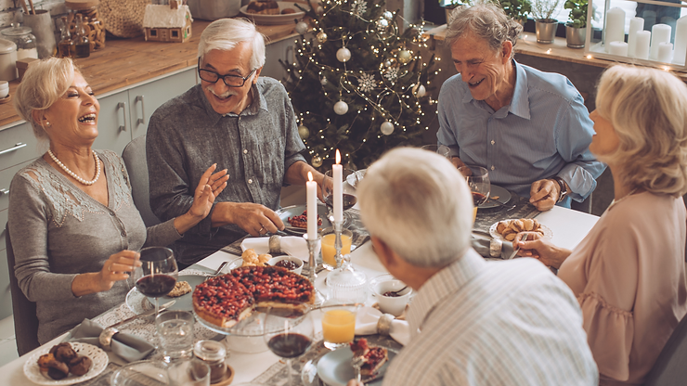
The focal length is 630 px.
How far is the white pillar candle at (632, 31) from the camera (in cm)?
342.0
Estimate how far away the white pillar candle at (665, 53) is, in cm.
332.6
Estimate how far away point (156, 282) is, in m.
1.445
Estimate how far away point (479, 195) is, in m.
2.092
